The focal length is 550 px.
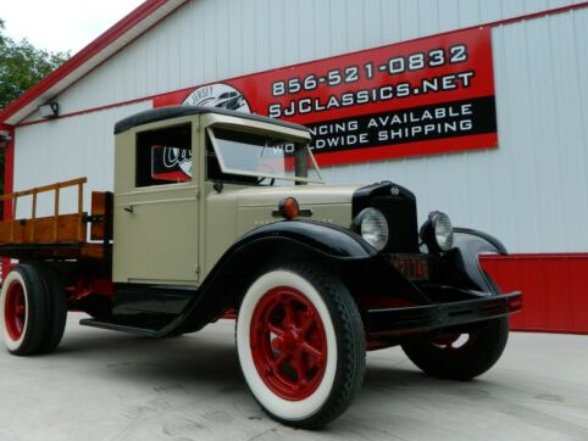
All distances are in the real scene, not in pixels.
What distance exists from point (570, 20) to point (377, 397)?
5212 mm

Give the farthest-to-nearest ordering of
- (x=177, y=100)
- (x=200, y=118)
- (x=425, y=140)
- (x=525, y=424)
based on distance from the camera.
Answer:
(x=177, y=100) > (x=425, y=140) > (x=200, y=118) > (x=525, y=424)

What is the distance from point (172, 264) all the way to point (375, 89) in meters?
4.59

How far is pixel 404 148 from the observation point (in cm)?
731

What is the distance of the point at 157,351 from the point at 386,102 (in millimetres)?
4391

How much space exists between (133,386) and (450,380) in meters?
2.25

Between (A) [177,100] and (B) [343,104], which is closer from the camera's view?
(B) [343,104]

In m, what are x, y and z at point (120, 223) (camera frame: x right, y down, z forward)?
(-1.41, 0.03, 4.44)

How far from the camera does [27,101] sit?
11052 mm

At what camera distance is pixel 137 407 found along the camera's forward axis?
3330mm

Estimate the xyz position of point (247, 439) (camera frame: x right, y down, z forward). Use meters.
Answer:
(-0.23, 1.08, 2.78)

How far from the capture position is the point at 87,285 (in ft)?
17.0

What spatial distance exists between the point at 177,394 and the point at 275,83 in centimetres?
576

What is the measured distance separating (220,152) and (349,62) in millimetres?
4450

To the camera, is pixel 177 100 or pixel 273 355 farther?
pixel 177 100

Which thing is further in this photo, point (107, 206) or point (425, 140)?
point (425, 140)

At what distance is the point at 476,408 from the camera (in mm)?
3358

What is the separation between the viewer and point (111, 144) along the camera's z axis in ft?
32.7

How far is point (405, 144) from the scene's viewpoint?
7310 millimetres

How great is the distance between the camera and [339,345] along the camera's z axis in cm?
274

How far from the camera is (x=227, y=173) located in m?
3.94

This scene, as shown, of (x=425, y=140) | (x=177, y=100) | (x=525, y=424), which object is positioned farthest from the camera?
(x=177, y=100)

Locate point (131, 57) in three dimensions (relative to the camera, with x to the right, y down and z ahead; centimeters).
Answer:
(-307, -307, 1016)
